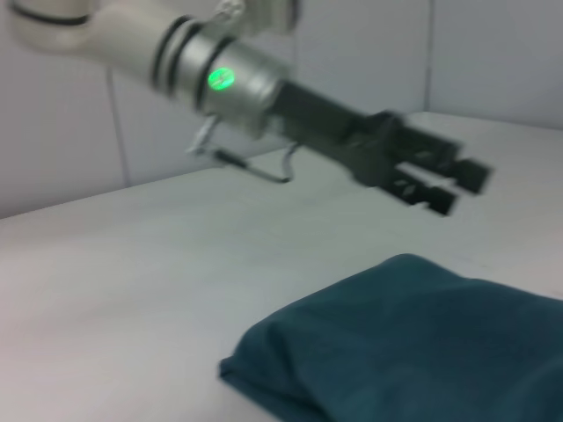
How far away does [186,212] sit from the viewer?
81.7 cm

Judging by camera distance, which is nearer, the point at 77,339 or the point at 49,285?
the point at 77,339

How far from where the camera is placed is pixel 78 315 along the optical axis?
1.832ft

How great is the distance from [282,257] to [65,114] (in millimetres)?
466

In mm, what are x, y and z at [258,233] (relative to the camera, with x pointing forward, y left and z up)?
(724, 39, -28)

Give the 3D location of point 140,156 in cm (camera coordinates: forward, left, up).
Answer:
(96.1, 26.3, 10.2)

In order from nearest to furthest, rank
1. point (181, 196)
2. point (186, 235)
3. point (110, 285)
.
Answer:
1. point (110, 285)
2. point (186, 235)
3. point (181, 196)

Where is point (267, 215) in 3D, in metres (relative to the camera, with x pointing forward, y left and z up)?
(0.784, 0.028, -0.004)

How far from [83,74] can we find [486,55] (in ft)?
2.670

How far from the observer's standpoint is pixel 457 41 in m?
1.193

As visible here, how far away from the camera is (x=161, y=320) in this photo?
0.537 meters

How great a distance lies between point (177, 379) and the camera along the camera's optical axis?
45.0cm

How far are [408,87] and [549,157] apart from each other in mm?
433

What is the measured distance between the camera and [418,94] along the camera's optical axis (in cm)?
130.7

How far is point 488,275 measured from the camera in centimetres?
57.8

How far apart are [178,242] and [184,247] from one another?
0.078 ft

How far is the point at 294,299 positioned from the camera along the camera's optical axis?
55.8 centimetres

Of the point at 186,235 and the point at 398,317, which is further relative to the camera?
the point at 186,235

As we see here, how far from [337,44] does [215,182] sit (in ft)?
1.366

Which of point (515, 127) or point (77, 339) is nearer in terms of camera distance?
point (77, 339)

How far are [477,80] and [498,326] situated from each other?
0.839 meters

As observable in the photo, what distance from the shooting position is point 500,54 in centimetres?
112.3

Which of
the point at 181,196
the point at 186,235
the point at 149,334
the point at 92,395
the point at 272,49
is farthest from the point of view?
the point at 272,49
